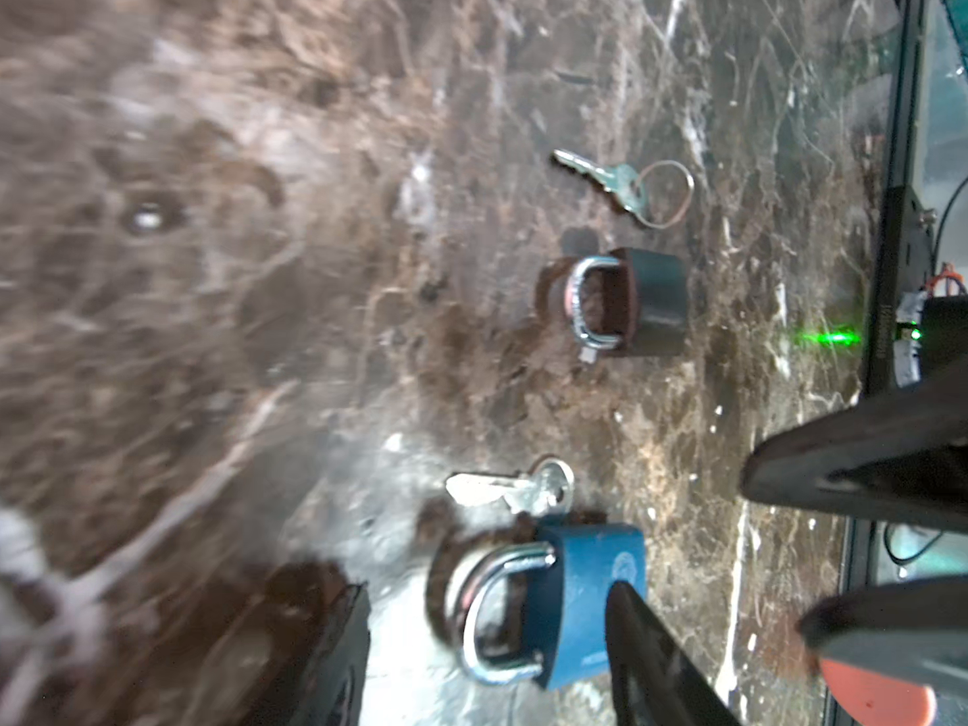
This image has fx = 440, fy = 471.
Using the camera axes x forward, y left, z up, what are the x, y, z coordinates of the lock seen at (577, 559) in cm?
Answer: (11.8, -2.5, -5.2)
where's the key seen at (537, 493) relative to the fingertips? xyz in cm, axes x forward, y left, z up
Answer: (3.3, -1.7, 1.3)
